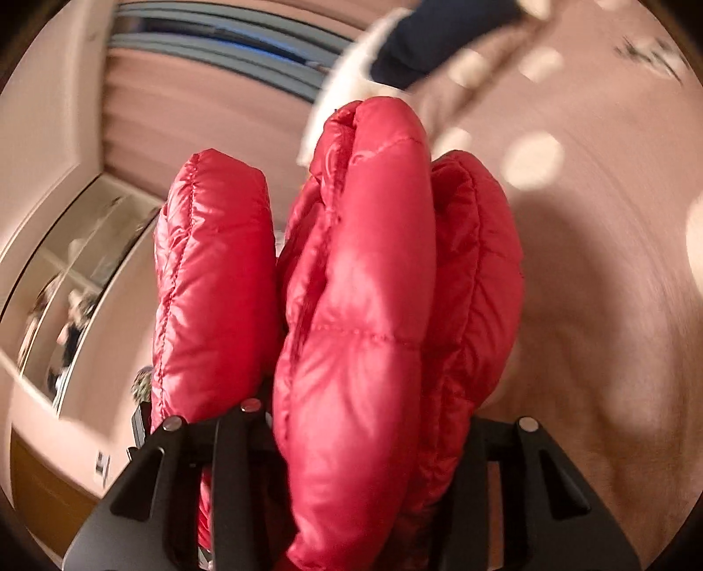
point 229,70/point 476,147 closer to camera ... point 476,147
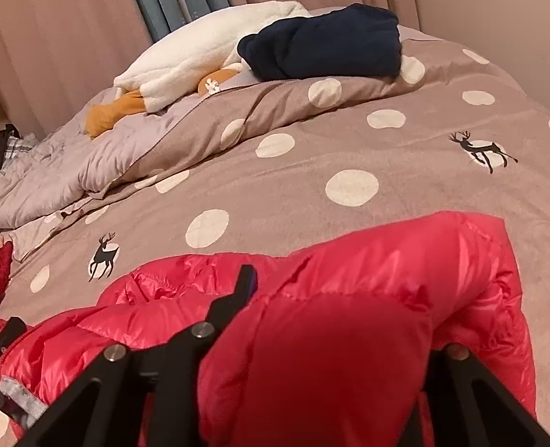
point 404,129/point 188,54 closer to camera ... point 404,129
